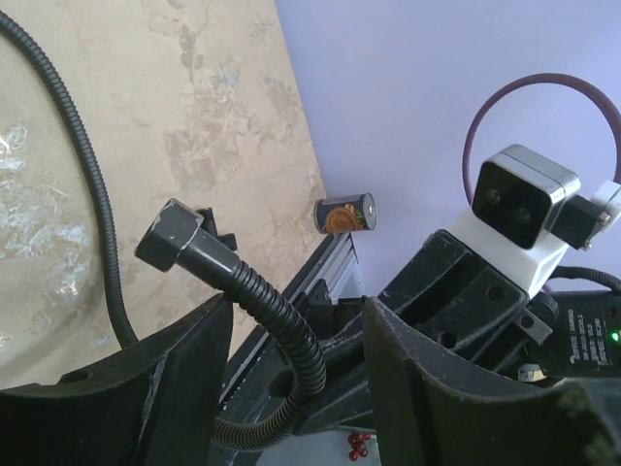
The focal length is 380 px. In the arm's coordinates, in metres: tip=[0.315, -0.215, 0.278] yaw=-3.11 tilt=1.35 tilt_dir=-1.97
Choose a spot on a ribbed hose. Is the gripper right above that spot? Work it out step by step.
Ribbed hose: pixel (31, 53)
Where the gripper would land: left of the image
Error right in the image ≈ -0.007 m, ignoring height (the point only appears right of the landing spot because of the viewpoint)
Error up in the image ≈ 0.207 m
Image right, in the arm's axes = (cos(yaw), sin(yaw)) = (cos(-3.11), sin(-3.11)) = (-1.000, -0.032)
Image up, in the arm's axes = (-sin(yaw), cos(yaw)) = (0.032, -1.000)
Move = error right × image right + error up × image up = -0.007 × (-1.000, -0.032) + 0.207 × (0.032, -1.000) = (0.014, -0.207) m
Target = tip + move = (0.315, -0.215) + (0.014, -0.207) = (0.329, -0.422) m
Length of the move = √(0.014² + (-0.207)²) = 0.207 m
Lined up (within 0.02 m)? 0.207 ≥ 0.02, so no
